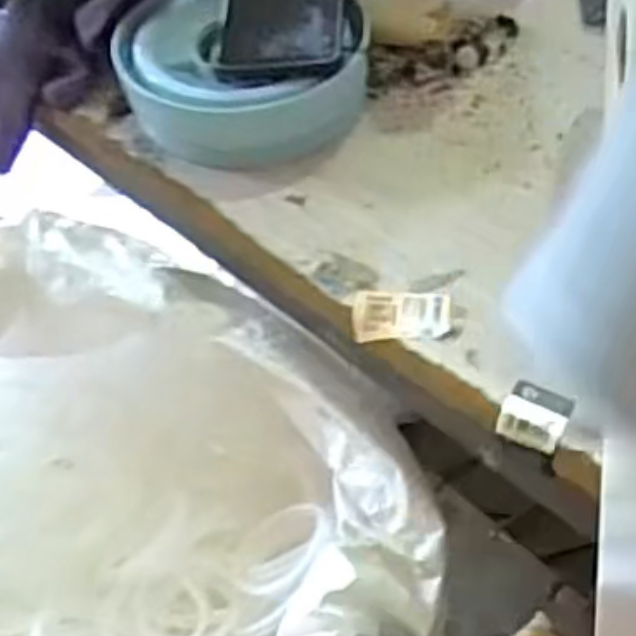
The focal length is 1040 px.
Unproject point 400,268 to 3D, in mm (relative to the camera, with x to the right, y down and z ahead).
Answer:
(47, -28, 594)

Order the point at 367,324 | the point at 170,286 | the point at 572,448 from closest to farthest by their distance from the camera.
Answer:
the point at 572,448
the point at 367,324
the point at 170,286

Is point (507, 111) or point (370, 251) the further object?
point (507, 111)

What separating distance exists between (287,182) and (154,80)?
10.4 centimetres

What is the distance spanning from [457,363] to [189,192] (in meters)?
0.210

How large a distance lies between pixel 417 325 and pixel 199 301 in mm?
152

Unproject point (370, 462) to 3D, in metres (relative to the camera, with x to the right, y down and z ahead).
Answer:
(0.030, 0.083, 0.594)

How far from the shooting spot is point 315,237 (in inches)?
24.24

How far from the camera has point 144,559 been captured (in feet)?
2.086

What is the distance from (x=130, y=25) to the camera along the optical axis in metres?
0.682

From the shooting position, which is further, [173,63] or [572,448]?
[173,63]

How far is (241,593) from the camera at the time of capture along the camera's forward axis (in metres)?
0.619

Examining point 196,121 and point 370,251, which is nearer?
point 370,251

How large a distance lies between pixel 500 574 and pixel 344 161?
1.734 feet

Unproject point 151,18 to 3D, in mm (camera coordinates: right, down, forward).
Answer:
(-104, -188, 684)

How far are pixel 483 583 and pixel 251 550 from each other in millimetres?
453

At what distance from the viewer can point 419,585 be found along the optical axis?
555 mm

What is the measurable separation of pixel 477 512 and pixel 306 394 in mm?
484

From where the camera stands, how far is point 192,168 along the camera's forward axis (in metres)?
0.659

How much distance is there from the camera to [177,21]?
2.235ft

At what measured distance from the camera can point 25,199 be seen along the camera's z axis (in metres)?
1.059

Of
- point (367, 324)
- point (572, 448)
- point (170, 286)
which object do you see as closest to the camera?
point (572, 448)

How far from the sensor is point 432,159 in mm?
651
